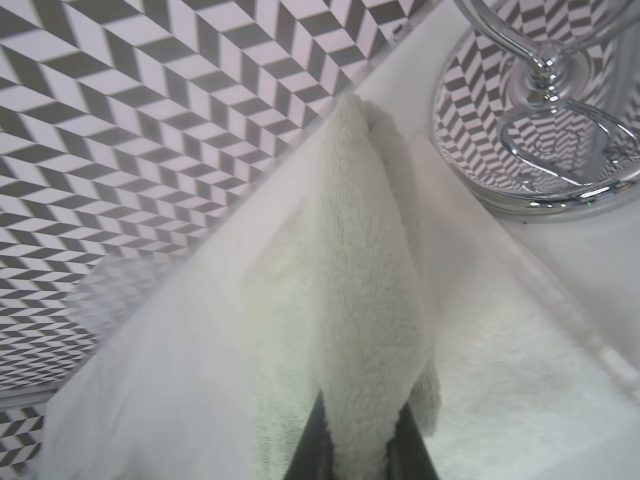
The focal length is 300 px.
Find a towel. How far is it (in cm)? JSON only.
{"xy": [497, 332], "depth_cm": 17.2}
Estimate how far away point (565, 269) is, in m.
0.162
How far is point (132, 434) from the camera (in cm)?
36.4
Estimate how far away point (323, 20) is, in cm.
25.4
